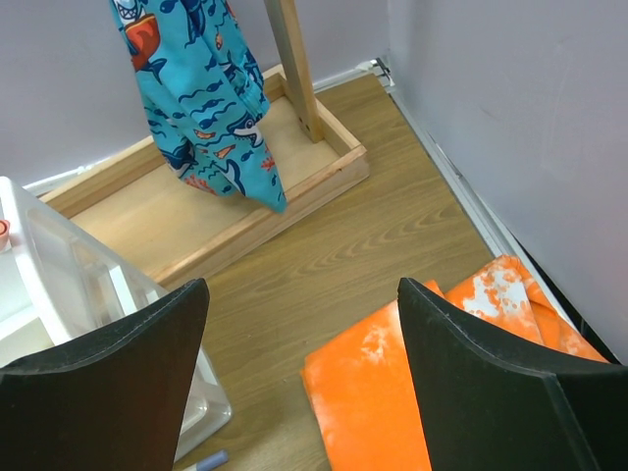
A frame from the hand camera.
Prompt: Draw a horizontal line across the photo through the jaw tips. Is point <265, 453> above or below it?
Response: below

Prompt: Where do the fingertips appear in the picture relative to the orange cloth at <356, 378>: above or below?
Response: above

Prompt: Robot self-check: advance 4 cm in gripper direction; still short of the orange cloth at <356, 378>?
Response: yes

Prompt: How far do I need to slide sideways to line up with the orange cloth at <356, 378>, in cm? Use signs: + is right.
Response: 4.6

